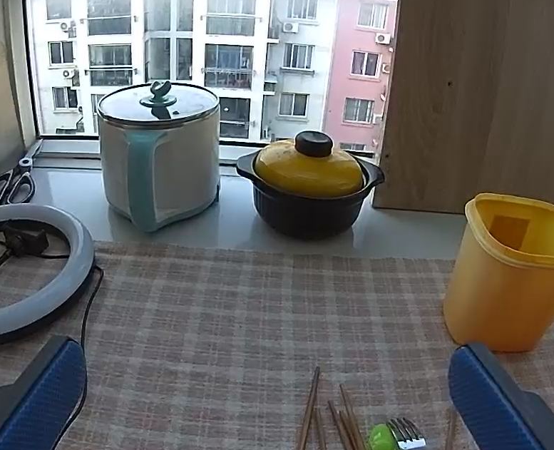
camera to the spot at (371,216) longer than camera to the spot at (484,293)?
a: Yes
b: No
a: Yes

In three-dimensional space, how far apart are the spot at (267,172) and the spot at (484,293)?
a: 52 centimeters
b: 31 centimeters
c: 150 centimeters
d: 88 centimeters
b: 31 centimeters

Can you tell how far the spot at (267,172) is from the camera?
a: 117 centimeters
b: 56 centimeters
b: 56 centimeters

